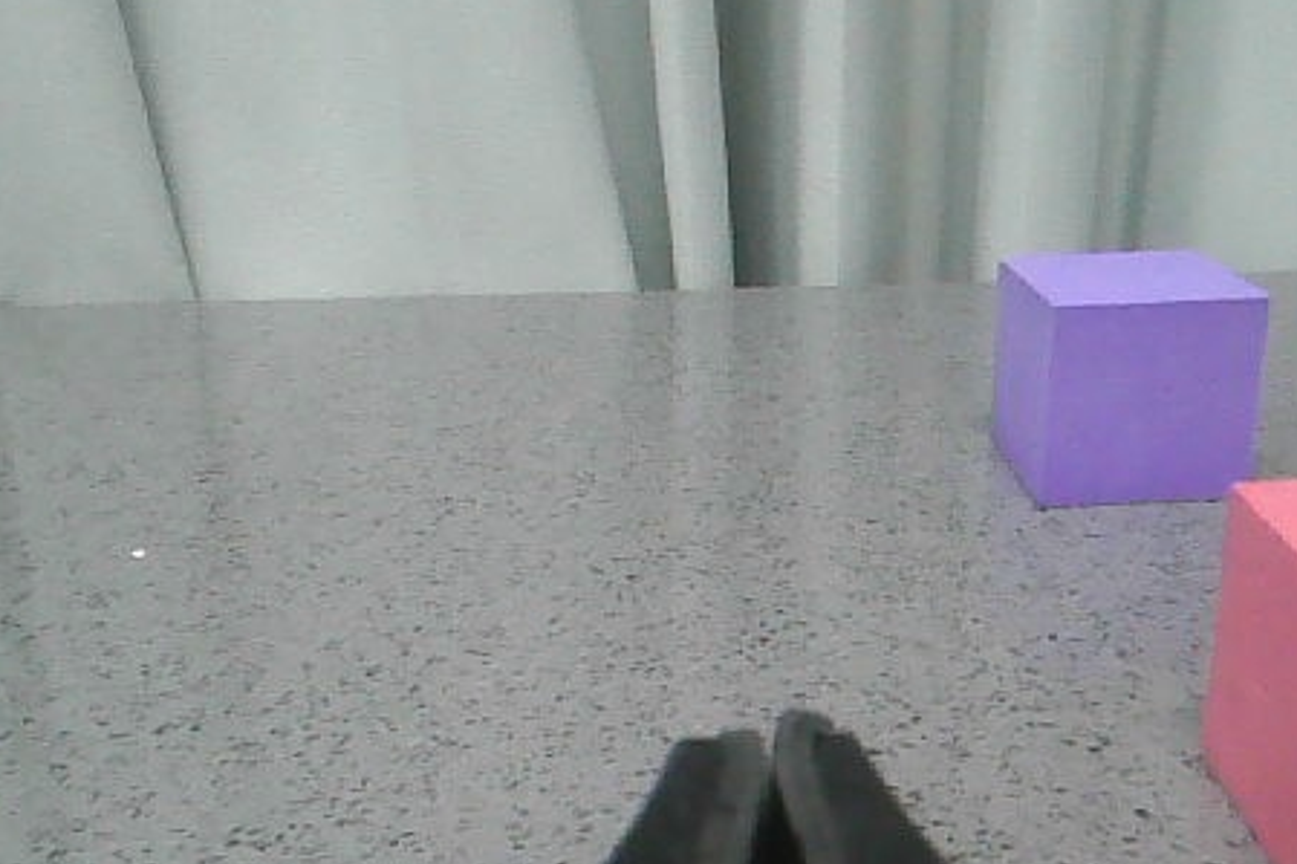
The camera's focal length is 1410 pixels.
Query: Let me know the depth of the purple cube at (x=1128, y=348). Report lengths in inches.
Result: Around 15.2 in.
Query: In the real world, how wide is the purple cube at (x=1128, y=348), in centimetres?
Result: Around 7.7 cm.
